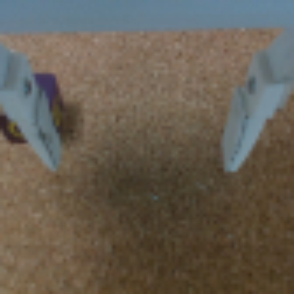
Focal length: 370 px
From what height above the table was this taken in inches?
9.1

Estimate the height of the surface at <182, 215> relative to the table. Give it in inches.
0.0

